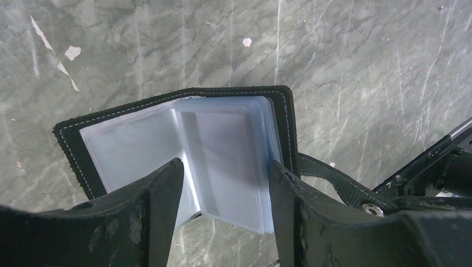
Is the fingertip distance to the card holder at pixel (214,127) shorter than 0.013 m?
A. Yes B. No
B
